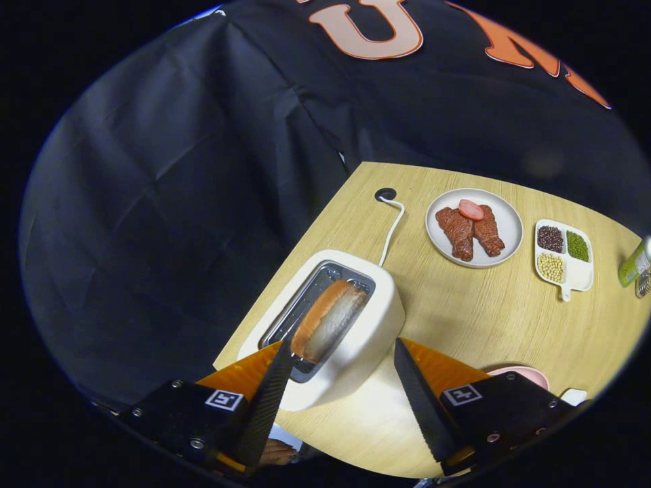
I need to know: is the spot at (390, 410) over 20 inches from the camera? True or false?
False
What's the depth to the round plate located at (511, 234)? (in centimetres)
32.5 centimetres
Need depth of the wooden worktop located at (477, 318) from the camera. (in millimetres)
279 millimetres
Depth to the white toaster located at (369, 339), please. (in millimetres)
198 millimetres
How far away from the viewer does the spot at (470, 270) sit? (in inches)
13.3 inches
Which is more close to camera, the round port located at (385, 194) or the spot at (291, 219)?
The round port located at (385, 194)
